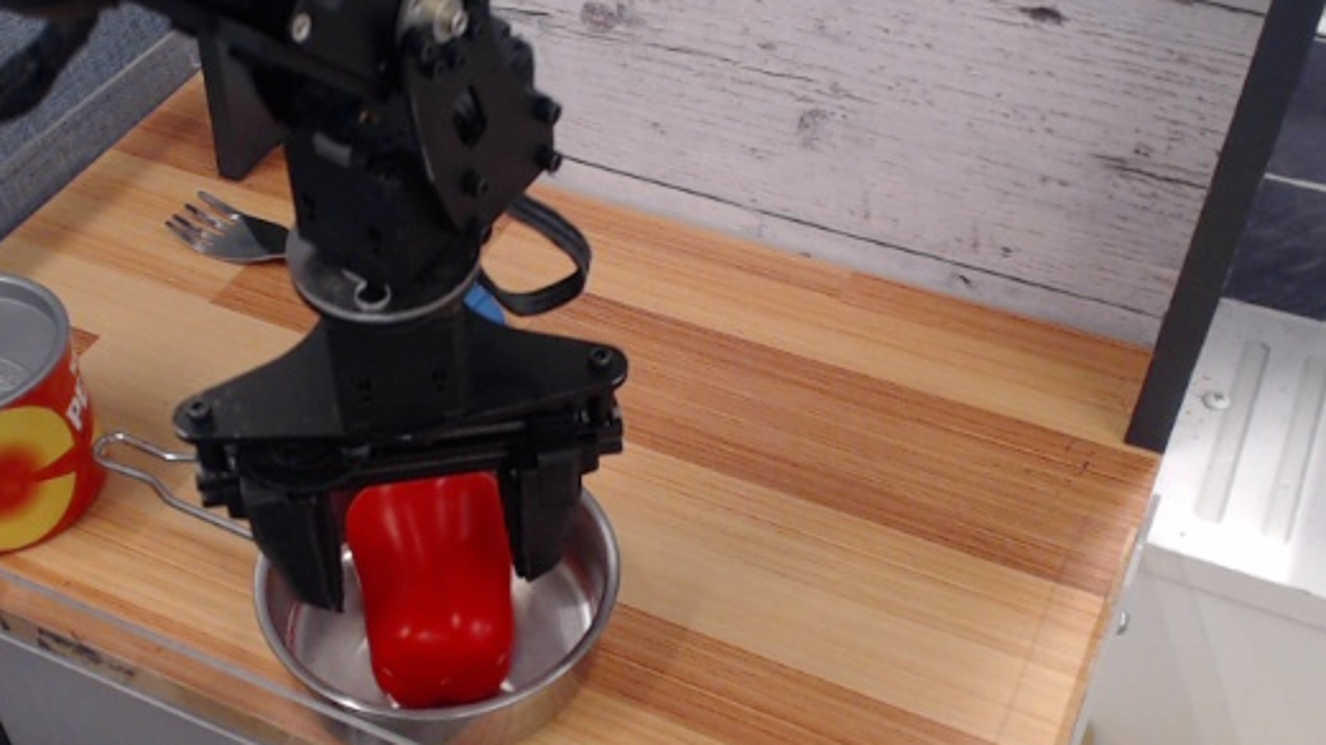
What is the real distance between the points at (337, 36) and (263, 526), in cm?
14.8
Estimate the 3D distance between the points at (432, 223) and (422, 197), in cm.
0.9
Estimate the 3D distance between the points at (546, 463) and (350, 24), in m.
0.140
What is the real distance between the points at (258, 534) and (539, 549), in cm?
7.0
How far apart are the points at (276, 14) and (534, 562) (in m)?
0.188
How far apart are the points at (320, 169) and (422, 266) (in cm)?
2.8
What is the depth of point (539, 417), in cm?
36.1
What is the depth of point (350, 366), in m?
0.328
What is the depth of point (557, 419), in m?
0.361
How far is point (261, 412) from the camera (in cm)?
34.8
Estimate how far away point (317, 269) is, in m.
0.313
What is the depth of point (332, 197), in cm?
29.8
